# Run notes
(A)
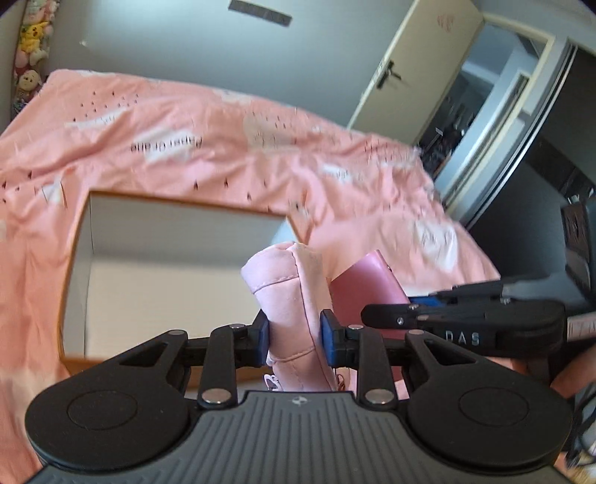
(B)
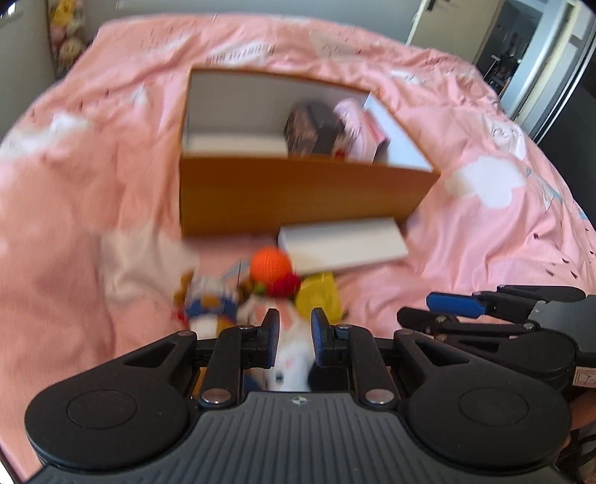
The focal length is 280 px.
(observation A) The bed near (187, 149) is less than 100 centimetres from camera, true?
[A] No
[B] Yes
[B] Yes
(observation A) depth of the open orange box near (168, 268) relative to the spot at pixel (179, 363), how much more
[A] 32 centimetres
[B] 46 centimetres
[A] 32 centimetres
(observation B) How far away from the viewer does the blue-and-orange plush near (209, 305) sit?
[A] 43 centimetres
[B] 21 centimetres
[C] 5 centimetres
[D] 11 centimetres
[B] 21 centimetres
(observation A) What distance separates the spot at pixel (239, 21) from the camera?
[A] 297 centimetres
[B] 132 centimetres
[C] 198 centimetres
[B] 132 centimetres
